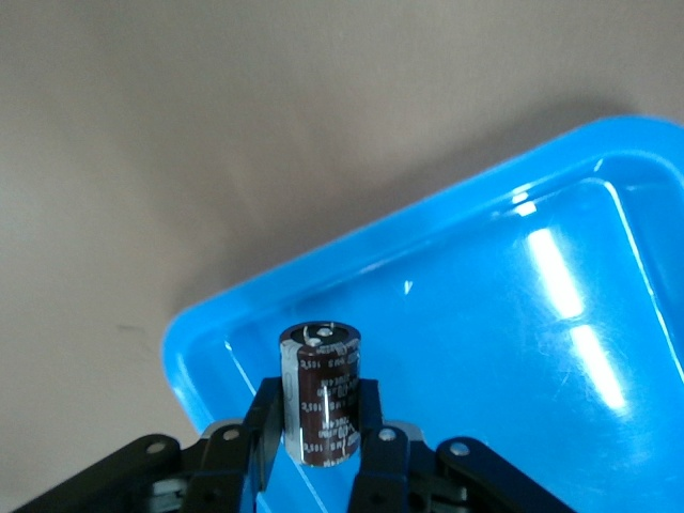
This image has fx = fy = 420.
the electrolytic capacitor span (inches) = 2.1
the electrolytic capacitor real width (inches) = 1.0
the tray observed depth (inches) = 8.0
